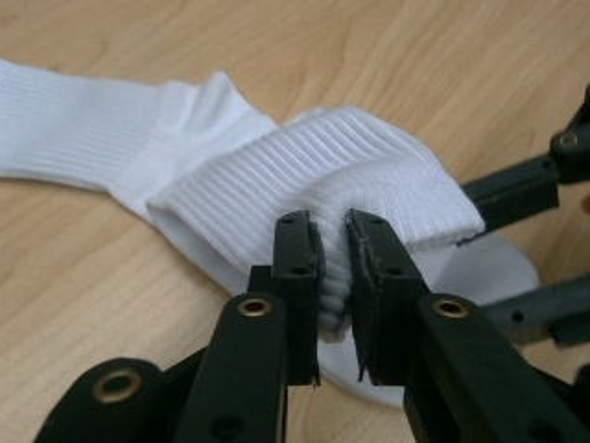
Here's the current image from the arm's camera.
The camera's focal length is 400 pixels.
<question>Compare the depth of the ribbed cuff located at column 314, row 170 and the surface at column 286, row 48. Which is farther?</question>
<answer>The surface at column 286, row 48 lies farther out.</answer>
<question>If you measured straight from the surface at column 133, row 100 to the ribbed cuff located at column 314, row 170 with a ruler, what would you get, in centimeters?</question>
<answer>Approximately 13.0 cm.</answer>
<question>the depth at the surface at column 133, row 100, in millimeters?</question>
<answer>204 mm from the camera.</answer>
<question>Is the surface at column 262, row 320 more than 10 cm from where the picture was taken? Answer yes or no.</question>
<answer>no</answer>
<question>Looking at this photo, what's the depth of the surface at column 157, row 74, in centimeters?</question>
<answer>22.6 cm from the camera.</answer>
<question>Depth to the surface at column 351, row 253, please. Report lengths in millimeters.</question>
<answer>I'd estimate 95 mm.</answer>
